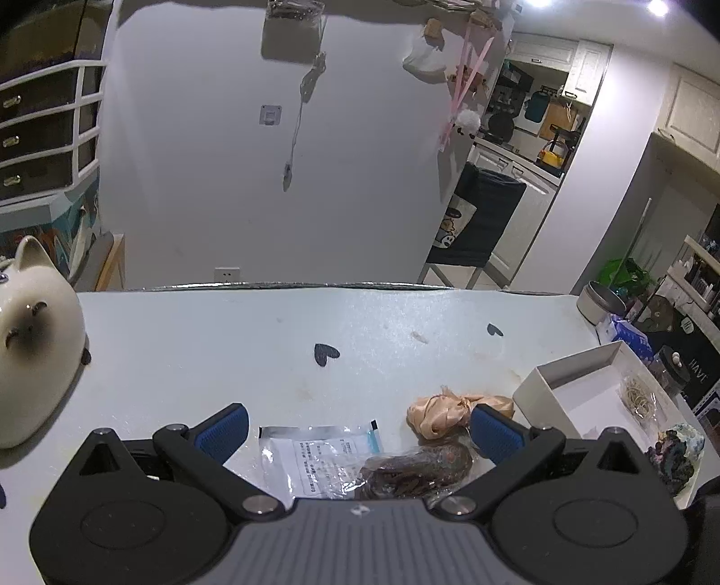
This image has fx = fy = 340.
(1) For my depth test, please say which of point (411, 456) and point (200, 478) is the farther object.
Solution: Point (411, 456).
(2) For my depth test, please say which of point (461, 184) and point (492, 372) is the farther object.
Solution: Point (461, 184).
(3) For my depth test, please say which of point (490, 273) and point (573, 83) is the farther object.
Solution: Point (490, 273).
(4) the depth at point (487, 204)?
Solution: Point (487, 204) sits about 123.6 centimetres away.
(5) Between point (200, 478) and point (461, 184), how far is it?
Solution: Approximately 132.9 centimetres.
